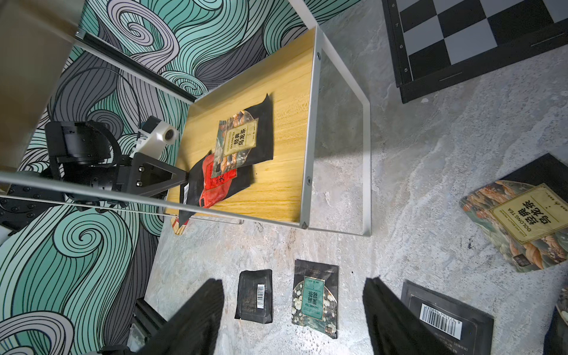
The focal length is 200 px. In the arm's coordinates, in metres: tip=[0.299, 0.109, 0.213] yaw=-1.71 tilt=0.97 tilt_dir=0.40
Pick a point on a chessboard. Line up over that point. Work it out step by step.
Chessboard: pixel (454, 40)
Going straight down, the gripper lands at: (391, 263)
Offset right in the picture ~ 0.111 m
Offset up in the picture ~ 0.238 m
Picture right, in the arm's axes = (cos(yaw), sin(yaw)) = (cos(-1.71), sin(-1.71)) = (-0.139, -0.990)
Picture up, in the arm's axes = (-sin(yaw), cos(yaw)) = (0.990, -0.139)
Move = offset right * picture right + offset up * picture up = 0.111 * (-0.139, -0.990) + 0.238 * (0.990, -0.139) = (0.220, -0.143) m
Target = tip + move = (0.299, 0.109) + (0.220, -0.143) = (0.519, -0.034) m
Length of the move = sqrt(0.220**2 + (-0.143)**2) = 0.262 m
Lined up before moving (within 0.02 m)? 0.262 >= 0.02, so no
